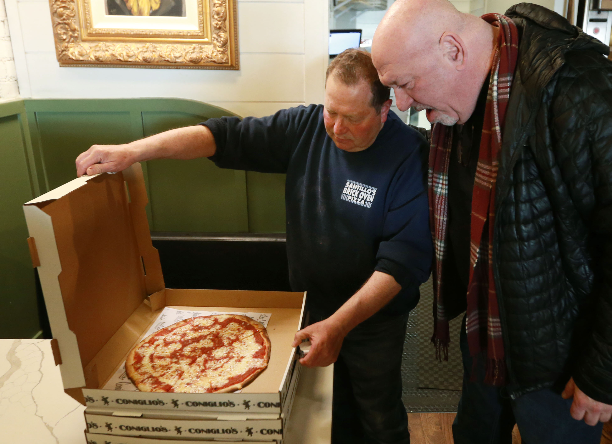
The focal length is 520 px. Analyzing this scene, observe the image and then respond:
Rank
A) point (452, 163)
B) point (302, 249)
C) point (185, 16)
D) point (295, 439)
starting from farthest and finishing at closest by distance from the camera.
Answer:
point (185, 16)
point (302, 249)
point (452, 163)
point (295, 439)

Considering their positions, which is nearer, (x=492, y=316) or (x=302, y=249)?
(x=492, y=316)

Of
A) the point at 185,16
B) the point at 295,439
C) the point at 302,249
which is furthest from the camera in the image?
the point at 185,16

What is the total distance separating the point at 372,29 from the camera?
800cm

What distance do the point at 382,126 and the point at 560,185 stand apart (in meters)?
0.60

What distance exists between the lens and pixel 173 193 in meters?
2.49

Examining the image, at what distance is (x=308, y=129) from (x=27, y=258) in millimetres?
1462

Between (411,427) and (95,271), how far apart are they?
168 centimetres

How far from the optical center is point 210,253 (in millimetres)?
2169

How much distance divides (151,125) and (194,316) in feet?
4.33

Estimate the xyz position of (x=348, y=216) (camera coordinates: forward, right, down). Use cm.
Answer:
(148, 12, -2)

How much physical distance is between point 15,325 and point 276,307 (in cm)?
152

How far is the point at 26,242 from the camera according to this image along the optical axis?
2339 millimetres

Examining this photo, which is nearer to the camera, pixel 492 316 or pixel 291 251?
pixel 492 316

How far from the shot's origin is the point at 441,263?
4.40ft

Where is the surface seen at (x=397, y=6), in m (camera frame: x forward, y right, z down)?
(1.11, 0.20, -0.46)

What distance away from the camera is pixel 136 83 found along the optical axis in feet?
7.61

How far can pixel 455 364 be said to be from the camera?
2.70m

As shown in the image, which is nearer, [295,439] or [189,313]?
[295,439]

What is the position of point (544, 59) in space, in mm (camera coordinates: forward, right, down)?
(973, 458, -313)

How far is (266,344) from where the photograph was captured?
1.14 m

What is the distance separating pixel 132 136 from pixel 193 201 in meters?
0.39

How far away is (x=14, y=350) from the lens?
1.36 meters
